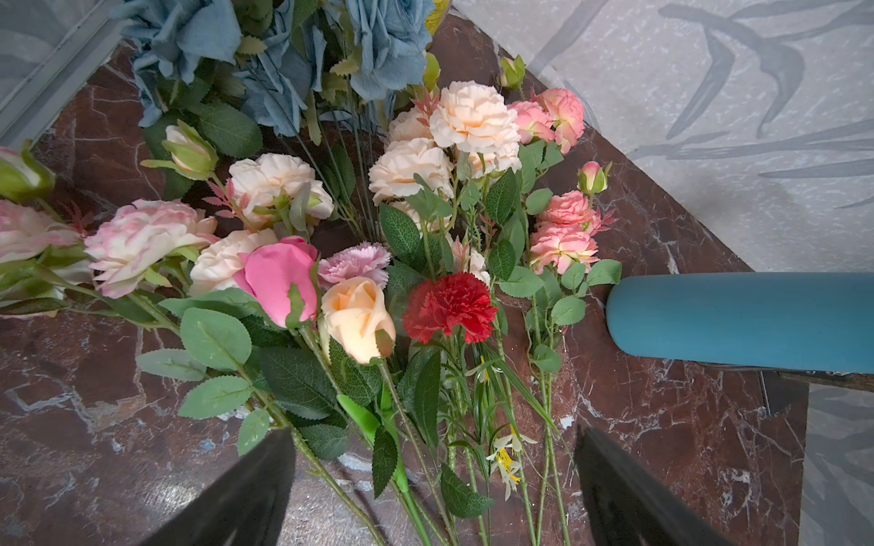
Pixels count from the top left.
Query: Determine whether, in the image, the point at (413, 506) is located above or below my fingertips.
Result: below
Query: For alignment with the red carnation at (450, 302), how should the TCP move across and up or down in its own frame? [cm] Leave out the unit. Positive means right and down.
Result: (1.2, 3.4)
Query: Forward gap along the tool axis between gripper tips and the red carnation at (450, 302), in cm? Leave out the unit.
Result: 13.1
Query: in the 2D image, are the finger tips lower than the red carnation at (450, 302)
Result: yes
